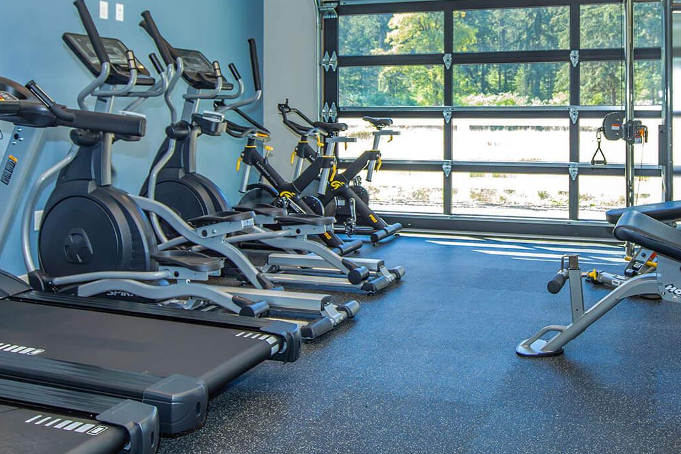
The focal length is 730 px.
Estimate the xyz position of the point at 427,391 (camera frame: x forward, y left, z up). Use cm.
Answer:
(298, -36, -63)

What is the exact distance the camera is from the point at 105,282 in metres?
3.99

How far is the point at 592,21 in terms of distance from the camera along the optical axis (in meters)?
5.98

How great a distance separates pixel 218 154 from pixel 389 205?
5.55 feet

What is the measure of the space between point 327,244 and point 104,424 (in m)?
3.19

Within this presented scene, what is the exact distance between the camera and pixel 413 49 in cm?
665

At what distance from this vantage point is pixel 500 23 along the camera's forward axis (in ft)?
20.7

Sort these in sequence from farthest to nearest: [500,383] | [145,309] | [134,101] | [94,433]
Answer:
[134,101] > [145,309] > [500,383] > [94,433]

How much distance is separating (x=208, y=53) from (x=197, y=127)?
1.52m

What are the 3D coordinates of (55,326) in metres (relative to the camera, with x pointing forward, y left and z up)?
(3.33, 1.17, -0.39)

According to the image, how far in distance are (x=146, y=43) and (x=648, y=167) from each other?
4158 mm

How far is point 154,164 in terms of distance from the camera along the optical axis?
4958 mm

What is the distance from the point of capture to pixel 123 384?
2589mm

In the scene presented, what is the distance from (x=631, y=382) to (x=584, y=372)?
0.20m

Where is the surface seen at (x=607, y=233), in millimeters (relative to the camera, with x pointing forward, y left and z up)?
(6111, -2295, -47)

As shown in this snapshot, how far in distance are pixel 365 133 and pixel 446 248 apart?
3.97 ft

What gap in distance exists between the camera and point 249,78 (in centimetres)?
687

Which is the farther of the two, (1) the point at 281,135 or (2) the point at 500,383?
(1) the point at 281,135

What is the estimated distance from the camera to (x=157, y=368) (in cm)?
280

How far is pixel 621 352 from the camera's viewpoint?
335 centimetres

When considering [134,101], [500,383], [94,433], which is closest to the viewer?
[94,433]

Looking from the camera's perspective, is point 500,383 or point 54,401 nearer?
point 54,401

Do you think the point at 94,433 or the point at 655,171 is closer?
the point at 94,433
